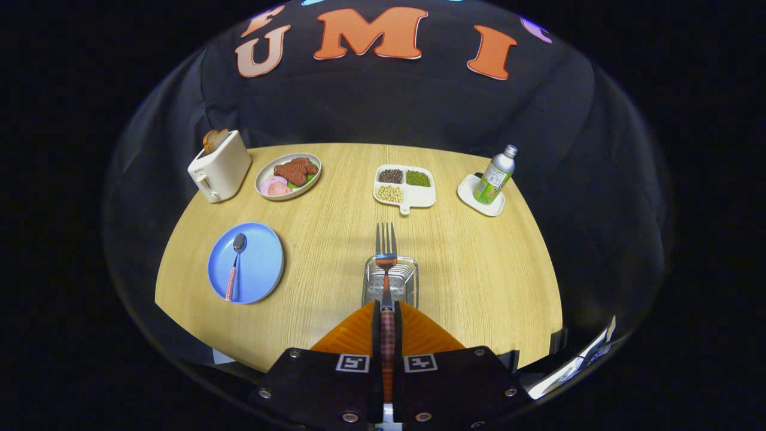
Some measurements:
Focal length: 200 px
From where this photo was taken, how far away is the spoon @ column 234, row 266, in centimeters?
Looks like 31.1 cm.

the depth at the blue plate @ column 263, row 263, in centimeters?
Depth: 34.2 cm.

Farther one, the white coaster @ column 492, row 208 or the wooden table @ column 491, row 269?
Farther: the white coaster

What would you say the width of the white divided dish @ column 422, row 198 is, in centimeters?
Maybe 15.7 cm.

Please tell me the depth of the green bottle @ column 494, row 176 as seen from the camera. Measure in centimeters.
38.5 cm from the camera.

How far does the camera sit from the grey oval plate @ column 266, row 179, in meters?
The camera is 0.483 m from the grey oval plate @ column 266, row 179.

